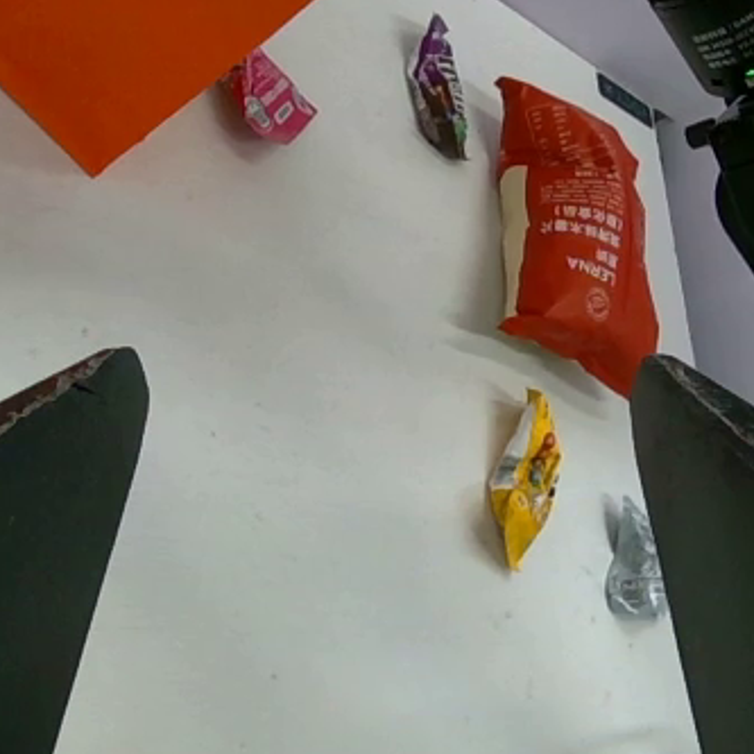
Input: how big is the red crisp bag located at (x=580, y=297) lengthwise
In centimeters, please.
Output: 23 cm
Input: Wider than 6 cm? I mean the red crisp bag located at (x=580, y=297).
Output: yes
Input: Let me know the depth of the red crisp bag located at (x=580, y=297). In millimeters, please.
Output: 687 mm
